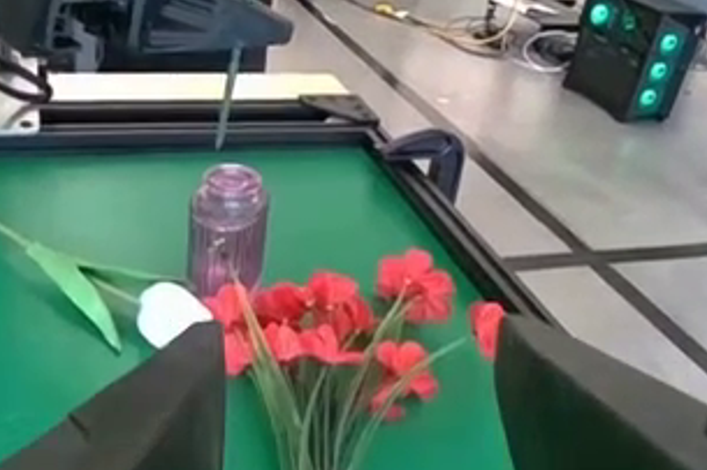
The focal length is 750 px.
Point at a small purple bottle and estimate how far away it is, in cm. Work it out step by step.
Position in the image: (230, 230)
Edge pixels: (226, 282), (232, 162)
Span in pixels = sqrt((232 - 226)^2 + (282 - 162)^2) = 120 px
True span: about 6.9 cm
Distance from the camera = focal length * true span / span in pixels = 750 * 6.9 / 120 = 43.1 cm
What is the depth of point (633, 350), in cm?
187.5
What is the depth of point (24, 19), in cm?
34.1
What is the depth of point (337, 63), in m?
3.501
